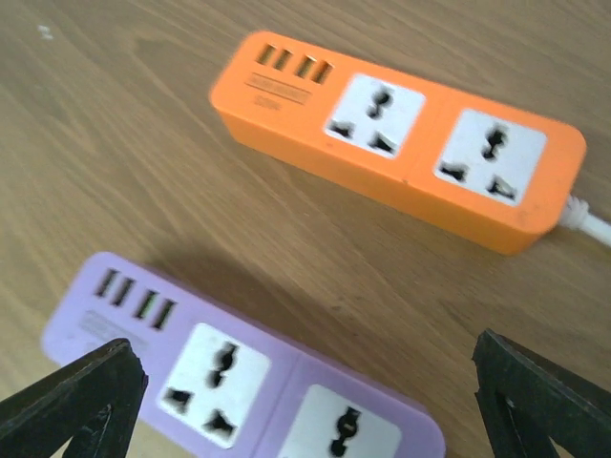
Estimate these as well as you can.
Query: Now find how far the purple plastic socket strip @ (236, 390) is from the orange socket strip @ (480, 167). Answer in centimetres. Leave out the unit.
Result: 12.4
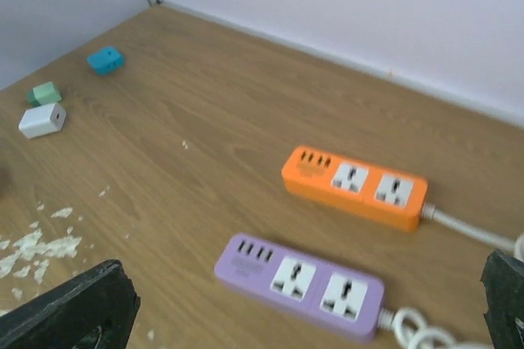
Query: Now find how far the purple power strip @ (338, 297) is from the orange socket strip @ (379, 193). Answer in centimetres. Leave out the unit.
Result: 11.6
